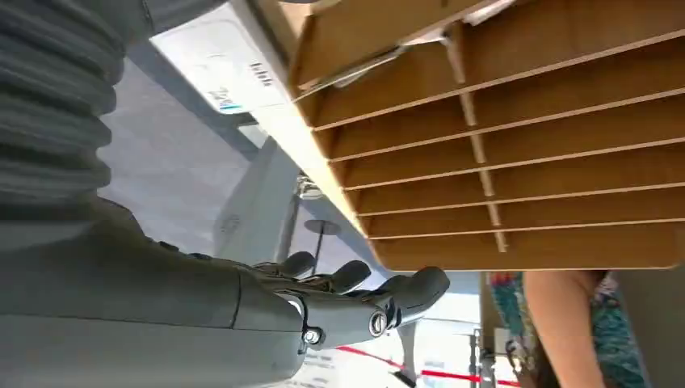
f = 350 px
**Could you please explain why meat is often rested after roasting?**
Resting lets the juices settle back through the meat, so less is lost when it is carved.

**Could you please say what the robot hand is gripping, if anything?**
Nothing; it appears empty.

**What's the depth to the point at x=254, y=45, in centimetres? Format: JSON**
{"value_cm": 24.2}

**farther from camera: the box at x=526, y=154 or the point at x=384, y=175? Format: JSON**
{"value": "point at x=384, y=175"}

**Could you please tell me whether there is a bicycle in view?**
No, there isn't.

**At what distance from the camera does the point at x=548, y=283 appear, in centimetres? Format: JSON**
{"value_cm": 51.5}

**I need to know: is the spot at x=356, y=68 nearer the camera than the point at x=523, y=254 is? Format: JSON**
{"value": true}

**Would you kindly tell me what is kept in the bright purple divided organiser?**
The divided organiser is brown, not purple.

